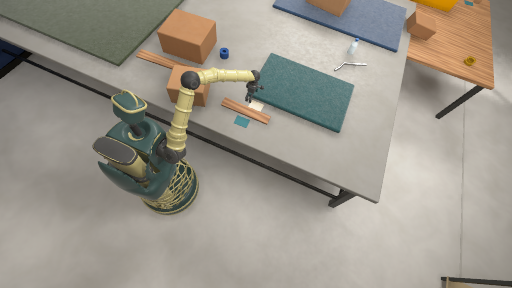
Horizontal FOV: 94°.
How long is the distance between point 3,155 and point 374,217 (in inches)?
157.95

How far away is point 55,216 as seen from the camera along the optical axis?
2.324m

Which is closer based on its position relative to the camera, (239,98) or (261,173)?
(239,98)

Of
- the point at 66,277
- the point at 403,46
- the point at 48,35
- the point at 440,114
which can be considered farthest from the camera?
the point at 440,114

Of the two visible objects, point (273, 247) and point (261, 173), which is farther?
point (261, 173)

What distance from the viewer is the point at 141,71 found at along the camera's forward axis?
2.222m

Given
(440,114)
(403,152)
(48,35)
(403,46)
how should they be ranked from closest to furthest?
(48,35) < (403,46) < (403,152) < (440,114)

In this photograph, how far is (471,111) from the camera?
11.242 feet

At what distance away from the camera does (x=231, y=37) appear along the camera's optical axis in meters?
2.530

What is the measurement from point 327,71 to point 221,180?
159.8 cm

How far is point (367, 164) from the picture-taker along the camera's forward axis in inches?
79.25

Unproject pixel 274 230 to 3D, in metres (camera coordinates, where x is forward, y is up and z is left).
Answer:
(2.456, -0.884, -0.189)

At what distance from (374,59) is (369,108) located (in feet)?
2.223

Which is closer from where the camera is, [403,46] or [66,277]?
[66,277]

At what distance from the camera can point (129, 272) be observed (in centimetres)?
217.7

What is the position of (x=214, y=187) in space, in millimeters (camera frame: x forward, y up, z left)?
(2595, -470, 448)

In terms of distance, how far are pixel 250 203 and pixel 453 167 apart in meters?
2.573

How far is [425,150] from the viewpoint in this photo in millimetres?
3060

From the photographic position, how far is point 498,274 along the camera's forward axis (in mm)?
2470

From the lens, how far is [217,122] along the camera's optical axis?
205.7 cm

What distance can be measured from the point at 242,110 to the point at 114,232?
5.581ft

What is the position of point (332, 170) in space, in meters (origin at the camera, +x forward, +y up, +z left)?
(1.959, -0.216, -0.624)

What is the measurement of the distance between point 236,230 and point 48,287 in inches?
65.83
